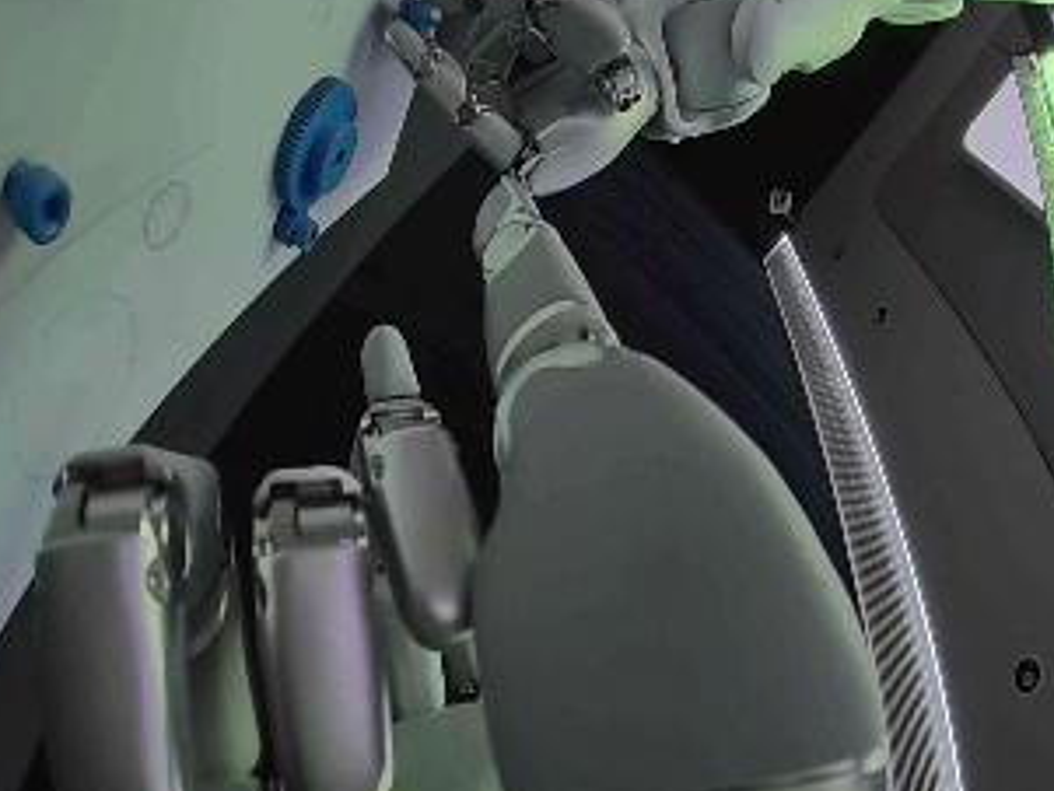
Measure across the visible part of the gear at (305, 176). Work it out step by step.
Actual size ≈ 7.8 cm
Edges: (280, 240), (343, 81)
Size in pixels = √((343 - 280)² + (240 - 81)²) = 171 px
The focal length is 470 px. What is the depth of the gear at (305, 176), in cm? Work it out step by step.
Distance from the camera = focal length · actual size / size in pixels = 470 · 7.8 / 171 = 21.4 cm
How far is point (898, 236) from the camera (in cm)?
177.0
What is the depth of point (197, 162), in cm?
14.9
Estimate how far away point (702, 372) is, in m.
1.346
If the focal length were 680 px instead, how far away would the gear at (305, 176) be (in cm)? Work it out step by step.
Distance from the camera = focal length · actual size / size in pixels = 680 · 7.8 / 171 = 31.0 cm
